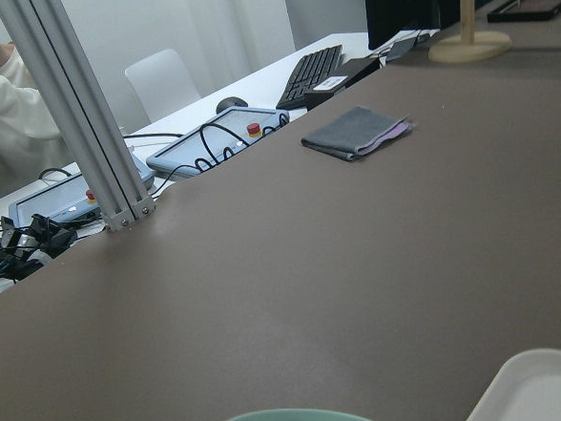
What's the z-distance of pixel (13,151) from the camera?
117.1 cm
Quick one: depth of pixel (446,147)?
58.4 cm
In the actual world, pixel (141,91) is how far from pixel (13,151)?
105.3 cm
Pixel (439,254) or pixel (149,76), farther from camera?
Pixel (149,76)
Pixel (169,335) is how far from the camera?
40.9 cm
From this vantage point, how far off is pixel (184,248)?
52.8 cm
